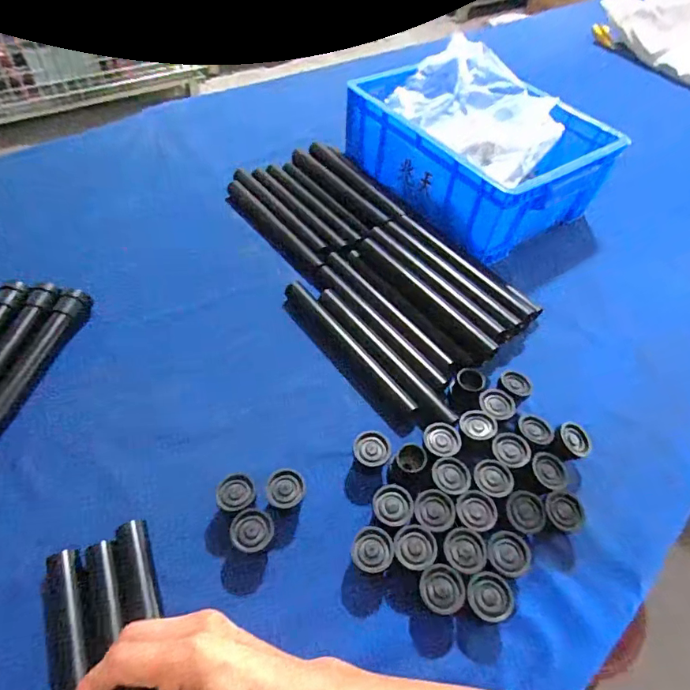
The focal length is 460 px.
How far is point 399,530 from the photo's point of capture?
395mm

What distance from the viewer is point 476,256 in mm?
638

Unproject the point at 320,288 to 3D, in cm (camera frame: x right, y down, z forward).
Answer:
(-3.0, -7.1, 58.0)

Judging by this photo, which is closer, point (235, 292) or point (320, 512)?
point (320, 512)

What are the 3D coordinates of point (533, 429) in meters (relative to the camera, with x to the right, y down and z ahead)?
(0.185, 0.084, 0.456)

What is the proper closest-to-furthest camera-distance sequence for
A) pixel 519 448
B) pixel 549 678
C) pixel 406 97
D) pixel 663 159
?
pixel 549 678
pixel 519 448
pixel 406 97
pixel 663 159

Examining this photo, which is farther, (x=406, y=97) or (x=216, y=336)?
(x=406, y=97)

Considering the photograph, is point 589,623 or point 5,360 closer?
point 589,623

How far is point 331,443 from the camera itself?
48.0 centimetres

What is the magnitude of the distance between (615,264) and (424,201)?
0.938 m

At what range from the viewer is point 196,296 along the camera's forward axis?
0.576 meters

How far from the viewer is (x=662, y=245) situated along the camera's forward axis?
1.233m

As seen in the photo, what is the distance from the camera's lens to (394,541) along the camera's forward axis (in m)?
0.389

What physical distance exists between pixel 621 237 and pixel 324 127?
954 millimetres

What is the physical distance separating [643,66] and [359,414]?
1.194 meters

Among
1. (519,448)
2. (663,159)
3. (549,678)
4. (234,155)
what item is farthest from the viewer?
(663,159)

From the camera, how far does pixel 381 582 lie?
1.303 feet

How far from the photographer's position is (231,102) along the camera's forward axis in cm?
84.8

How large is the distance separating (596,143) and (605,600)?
58.9cm

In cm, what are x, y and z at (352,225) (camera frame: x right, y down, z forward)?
(1.0, -16.5, 64.0)

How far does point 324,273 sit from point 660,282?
108.4 centimetres

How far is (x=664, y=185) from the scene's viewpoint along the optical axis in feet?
3.918

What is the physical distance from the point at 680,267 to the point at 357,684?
1306 millimetres
